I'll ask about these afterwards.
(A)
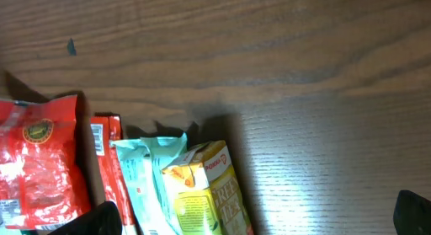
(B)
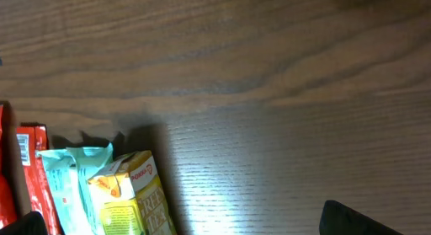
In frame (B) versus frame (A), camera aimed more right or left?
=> Right
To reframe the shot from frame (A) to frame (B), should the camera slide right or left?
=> Right
